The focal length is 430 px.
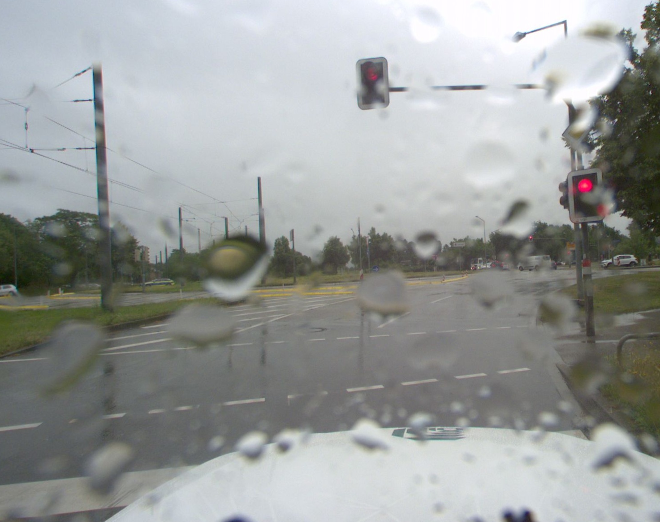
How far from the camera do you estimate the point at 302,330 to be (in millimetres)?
10315

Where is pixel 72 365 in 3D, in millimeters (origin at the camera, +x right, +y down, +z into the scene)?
(-3984, 1671, 8079)

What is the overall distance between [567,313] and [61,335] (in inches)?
458

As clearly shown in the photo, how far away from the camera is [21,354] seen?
31.0ft

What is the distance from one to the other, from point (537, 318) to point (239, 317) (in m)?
8.60

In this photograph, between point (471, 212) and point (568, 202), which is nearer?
point (568, 202)

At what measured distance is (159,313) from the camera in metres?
14.1

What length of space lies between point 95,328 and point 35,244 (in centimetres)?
9012

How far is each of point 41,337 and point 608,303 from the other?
46.4 feet

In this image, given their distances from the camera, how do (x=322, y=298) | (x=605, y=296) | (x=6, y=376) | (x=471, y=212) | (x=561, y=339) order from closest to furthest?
(x=561, y=339), (x=6, y=376), (x=605, y=296), (x=322, y=298), (x=471, y=212)

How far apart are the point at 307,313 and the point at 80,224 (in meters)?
84.5

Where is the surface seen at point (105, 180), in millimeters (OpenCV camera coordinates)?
(-7230, -2662, 16626)

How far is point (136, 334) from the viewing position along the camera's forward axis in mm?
12605

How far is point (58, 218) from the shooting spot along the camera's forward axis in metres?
82.1

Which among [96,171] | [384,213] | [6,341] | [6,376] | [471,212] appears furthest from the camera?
[471,212]

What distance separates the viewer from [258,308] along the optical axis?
650 inches

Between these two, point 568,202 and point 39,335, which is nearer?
point 568,202

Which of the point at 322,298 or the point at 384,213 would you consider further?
the point at 384,213

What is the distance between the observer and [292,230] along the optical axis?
3349 centimetres

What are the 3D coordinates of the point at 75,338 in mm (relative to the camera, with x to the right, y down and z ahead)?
(-5231, 1637, 10708)

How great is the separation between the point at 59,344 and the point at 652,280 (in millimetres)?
25202

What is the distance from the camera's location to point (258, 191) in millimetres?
37154

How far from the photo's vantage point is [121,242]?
81136 mm
